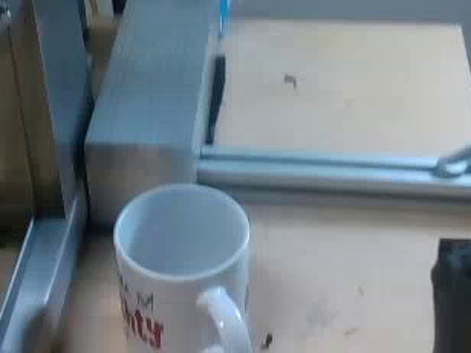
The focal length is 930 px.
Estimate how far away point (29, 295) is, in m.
0.575
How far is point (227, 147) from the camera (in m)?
0.716
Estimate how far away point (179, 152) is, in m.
0.645
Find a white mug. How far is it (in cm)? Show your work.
Location: (182, 234)
Opposite edges: (121, 299), (246, 296)
Span in the image = sqrt((246 - 121)^2 + (299 - 296)^2) = 125 px
Physical span: about 7.5 cm
Depth = focal length * physical span / span in the image = 930 * 7.5 / 125 = 55.8 cm
